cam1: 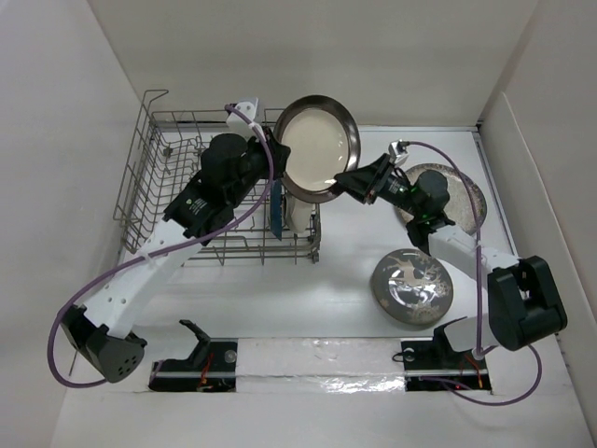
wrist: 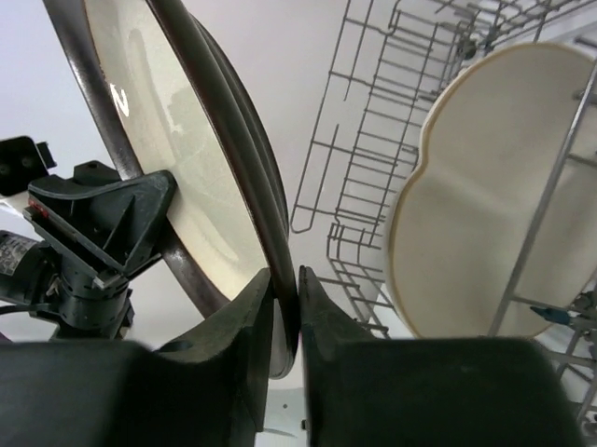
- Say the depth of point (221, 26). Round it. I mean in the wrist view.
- Maybe 25 inches.
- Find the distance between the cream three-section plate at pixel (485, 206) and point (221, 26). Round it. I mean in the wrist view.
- Straight line: 24 inches.
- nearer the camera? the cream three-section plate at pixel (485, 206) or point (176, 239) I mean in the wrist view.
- Looks like the cream three-section plate at pixel (485, 206).
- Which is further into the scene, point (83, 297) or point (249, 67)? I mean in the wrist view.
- Point (249, 67).
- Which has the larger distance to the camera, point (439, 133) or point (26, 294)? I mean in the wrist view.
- Point (26, 294), I'd say.
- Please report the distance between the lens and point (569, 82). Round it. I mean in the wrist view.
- Looks like 8 inches.
